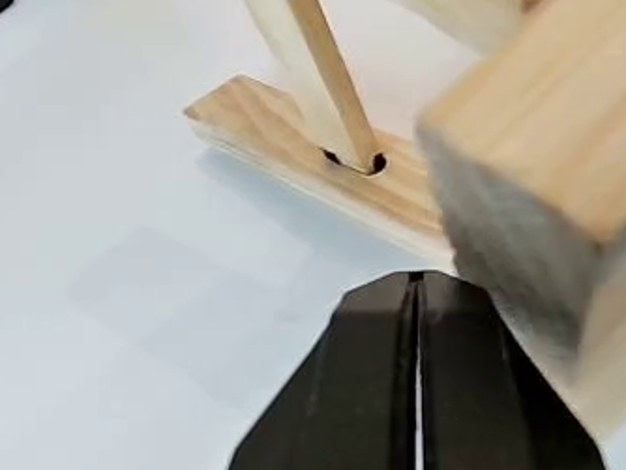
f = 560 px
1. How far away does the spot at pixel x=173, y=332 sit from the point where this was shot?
Around 9.8 in.
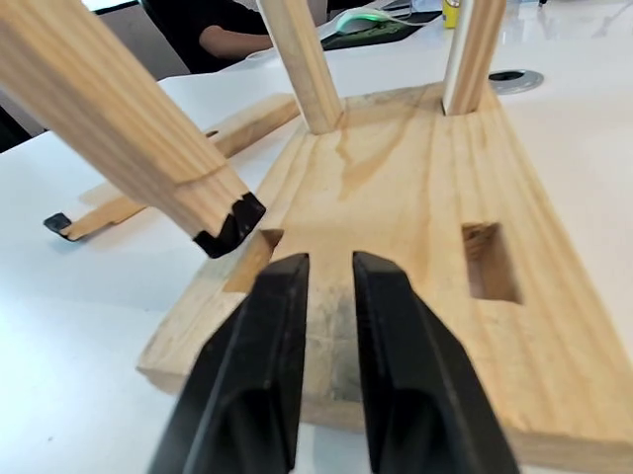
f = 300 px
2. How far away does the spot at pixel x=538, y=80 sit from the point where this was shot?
Around 9.8 in.
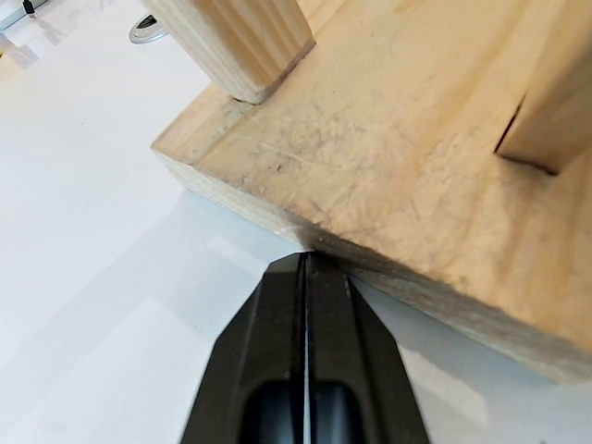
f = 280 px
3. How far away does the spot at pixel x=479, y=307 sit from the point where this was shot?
Around 2.4 in.
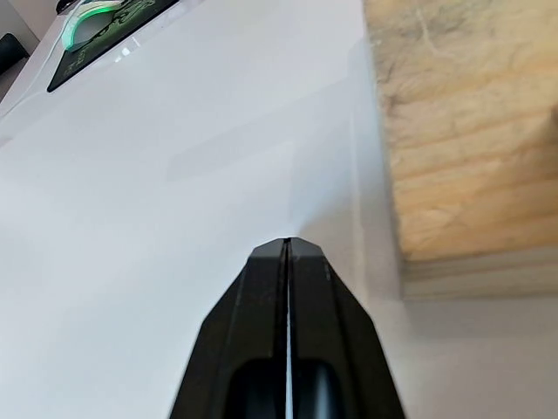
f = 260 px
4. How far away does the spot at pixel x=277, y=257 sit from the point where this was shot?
Around 3.3 in.
